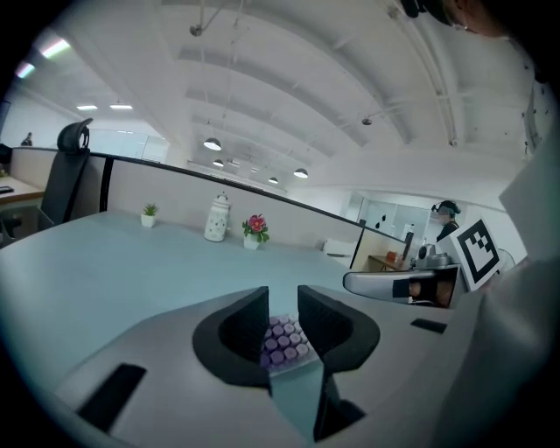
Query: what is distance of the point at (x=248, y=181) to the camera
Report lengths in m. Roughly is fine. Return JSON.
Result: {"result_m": 5.94}
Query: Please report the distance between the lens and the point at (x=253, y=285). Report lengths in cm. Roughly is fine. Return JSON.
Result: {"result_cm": 31}
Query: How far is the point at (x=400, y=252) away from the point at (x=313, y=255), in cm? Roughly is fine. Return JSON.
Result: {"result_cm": 215}
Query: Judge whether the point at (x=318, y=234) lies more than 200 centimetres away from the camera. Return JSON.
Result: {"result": false}
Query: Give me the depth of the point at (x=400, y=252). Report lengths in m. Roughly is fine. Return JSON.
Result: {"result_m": 1.74}
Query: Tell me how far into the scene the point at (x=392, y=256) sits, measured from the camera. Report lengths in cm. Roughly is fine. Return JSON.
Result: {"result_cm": 135}
